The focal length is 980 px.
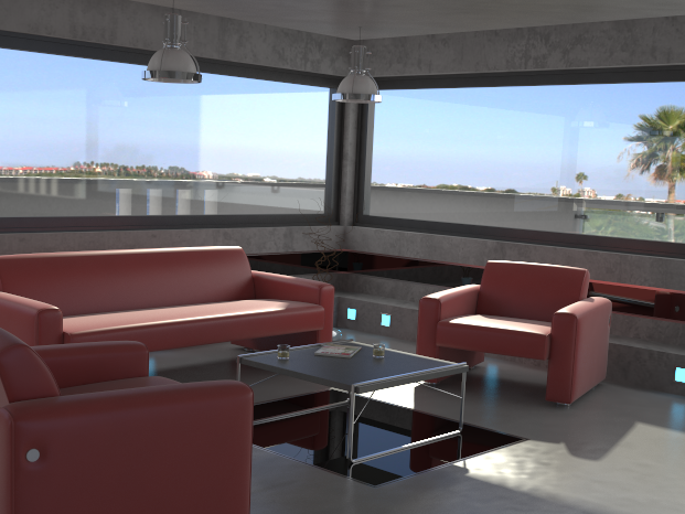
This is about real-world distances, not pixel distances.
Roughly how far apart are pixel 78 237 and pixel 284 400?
7.83 ft

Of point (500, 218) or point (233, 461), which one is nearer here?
point (233, 461)

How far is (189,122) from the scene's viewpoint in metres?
8.66

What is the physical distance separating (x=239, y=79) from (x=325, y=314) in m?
2.66

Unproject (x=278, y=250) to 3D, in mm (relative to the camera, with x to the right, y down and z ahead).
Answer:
(-616, -56, 9402)

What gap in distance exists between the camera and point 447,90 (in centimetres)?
937

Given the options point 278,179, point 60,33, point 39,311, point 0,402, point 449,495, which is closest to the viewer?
point 0,402

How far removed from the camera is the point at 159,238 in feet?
27.4

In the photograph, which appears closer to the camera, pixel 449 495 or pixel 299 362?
pixel 449 495

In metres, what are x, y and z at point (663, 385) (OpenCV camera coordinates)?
(2.41, 0.97, 7.39)

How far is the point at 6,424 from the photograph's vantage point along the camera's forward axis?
3447 mm

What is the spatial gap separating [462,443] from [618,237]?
10.5 ft

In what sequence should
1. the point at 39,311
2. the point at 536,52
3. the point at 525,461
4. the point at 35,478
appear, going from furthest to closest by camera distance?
the point at 536,52
the point at 39,311
the point at 525,461
the point at 35,478

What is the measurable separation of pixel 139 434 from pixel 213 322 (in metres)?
2.96

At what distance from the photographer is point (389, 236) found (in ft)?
31.7

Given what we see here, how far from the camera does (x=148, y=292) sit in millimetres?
7231

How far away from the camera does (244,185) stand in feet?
30.2

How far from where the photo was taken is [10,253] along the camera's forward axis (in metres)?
7.34

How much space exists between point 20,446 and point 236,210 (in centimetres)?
583

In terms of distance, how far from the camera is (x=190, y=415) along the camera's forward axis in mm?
3845

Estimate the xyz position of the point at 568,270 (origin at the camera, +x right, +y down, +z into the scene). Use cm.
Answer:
(172, 11, 750)

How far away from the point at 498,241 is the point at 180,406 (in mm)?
5499

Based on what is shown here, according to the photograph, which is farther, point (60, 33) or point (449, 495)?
point (60, 33)
